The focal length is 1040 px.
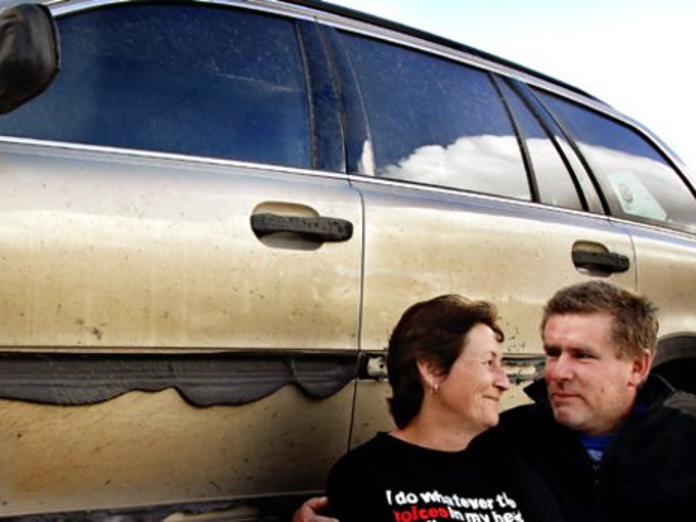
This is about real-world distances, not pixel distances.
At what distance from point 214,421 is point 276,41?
3.54ft

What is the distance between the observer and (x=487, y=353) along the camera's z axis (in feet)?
8.31

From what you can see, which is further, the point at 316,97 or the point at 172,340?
the point at 316,97

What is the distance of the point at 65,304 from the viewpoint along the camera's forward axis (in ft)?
6.74

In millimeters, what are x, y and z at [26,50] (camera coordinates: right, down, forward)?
(-553, -363, 1773)

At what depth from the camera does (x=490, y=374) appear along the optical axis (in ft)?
8.25

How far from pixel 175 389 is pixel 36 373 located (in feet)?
1.01

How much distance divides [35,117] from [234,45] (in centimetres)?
66

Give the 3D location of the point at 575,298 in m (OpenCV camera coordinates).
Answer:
(0.57, 0.09, 2.62)

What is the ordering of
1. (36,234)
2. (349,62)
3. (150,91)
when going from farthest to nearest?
(349,62) → (150,91) → (36,234)

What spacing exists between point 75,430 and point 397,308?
0.88 m

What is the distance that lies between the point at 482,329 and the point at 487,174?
755mm

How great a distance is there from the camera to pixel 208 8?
2674 mm

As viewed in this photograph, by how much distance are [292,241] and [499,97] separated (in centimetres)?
134

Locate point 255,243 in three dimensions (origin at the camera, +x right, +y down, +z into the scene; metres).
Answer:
(-0.21, -0.04, 2.34)

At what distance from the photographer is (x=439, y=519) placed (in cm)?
223

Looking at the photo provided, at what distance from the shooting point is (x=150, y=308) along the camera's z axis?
2.17 m

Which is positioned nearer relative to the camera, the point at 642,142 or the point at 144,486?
the point at 144,486

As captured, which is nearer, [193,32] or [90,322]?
[90,322]

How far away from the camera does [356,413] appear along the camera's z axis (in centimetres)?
259

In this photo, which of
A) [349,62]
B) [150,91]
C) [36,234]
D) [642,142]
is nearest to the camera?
[36,234]

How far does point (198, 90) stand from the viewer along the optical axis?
8.24 ft

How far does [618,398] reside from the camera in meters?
2.57
